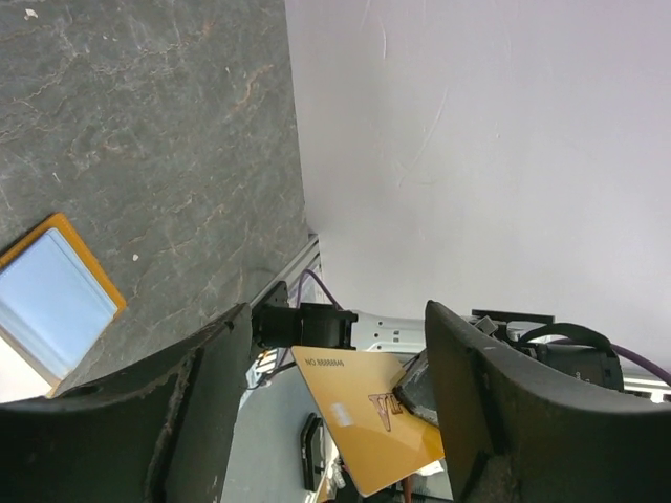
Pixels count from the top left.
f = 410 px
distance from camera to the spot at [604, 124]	693 mm
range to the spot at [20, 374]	283 mm
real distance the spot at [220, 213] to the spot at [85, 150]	209 mm
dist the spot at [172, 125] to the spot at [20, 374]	272 mm
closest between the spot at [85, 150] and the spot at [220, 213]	The spot at [85, 150]
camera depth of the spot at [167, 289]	437 mm
